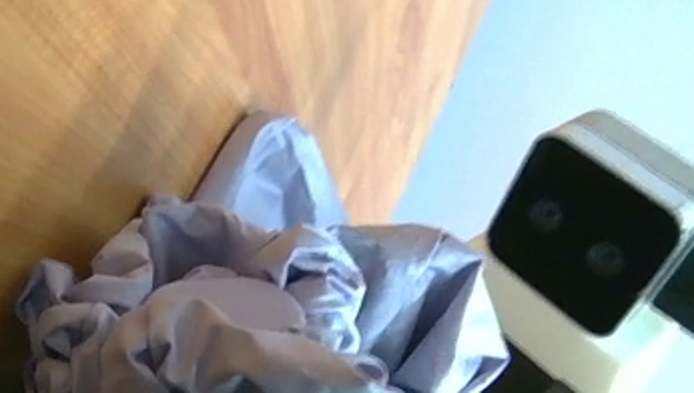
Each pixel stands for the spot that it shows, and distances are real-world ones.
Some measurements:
Operator: Give me the direct distance from the spot at (510, 97) to the spot at (89, 359).
Robot: 767mm.
Operator: Between the spot at (339, 19) and the spot at (510, 97), which is nearer the lens?
Robot: The spot at (339, 19).
Operator: Please compare the spot at (648, 325) and the spot at (169, 169) and say which is nearer to the camera.
Robot: The spot at (169, 169).
Operator: Which sits further from the lens, the spot at (89, 359) or the spot at (506, 253)?
Robot: The spot at (506, 253).
Operator: distance the spot at (169, 169) and the spot at (648, 325)
Robot: 136mm.
Operator: Tell me the distance from the viewpoint to the spot at (472, 157).
Robot: 833mm.
